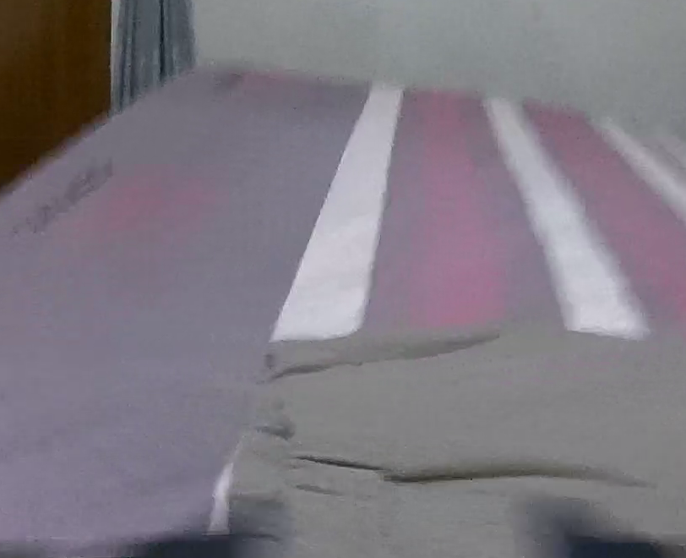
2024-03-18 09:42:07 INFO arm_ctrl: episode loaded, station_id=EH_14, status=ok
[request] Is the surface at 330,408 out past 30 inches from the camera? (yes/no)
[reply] no
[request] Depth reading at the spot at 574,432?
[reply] I'd say 12.2 inches.
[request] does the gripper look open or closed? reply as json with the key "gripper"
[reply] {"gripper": "open"}
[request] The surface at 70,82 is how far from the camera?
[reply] Approximately 75.0 inches.
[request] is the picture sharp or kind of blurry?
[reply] kind of blurry
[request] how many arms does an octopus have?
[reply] an octopus has eight arms.
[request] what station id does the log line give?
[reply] EH_14
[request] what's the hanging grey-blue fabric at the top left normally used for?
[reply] covering a window or blocking light
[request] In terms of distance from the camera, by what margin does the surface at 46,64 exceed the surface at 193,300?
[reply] It's 57.3 inches deeper.
